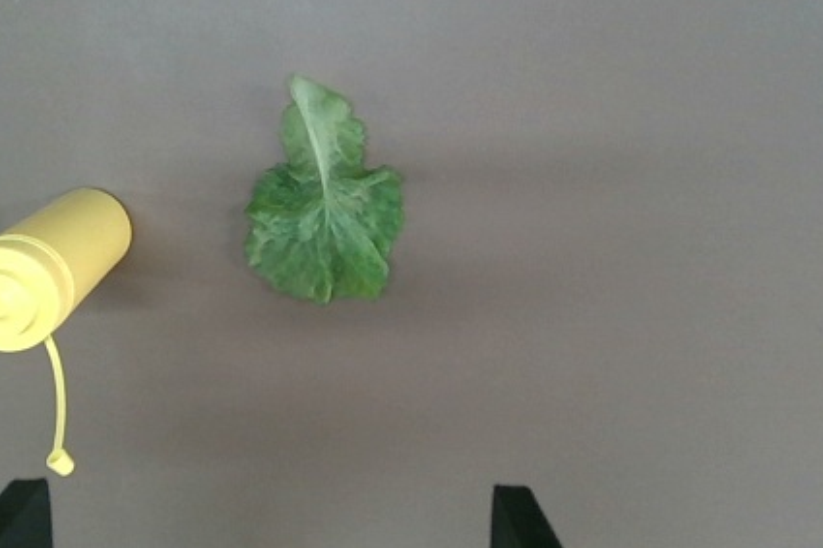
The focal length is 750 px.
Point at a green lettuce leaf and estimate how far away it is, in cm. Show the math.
Position in the image: (326, 215)
Edges: (298, 297), (359, 120)
Apparent span = √((359 - 298)² + (297 - 120)²) = 187 px
Real span ≈ 14.3 cm
Depth = focal length × real span / apparent span = 750 × 14.3 / 187 = 57.4 cm
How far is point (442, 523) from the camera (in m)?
0.635
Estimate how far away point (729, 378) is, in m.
0.602
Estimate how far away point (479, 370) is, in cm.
60.0
